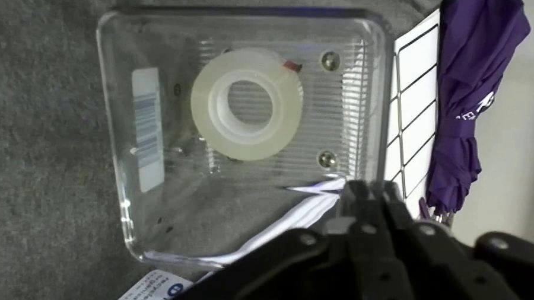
viewer distance to the tape roll - 237 millimetres
the tape roll width estimate - 61 millimetres
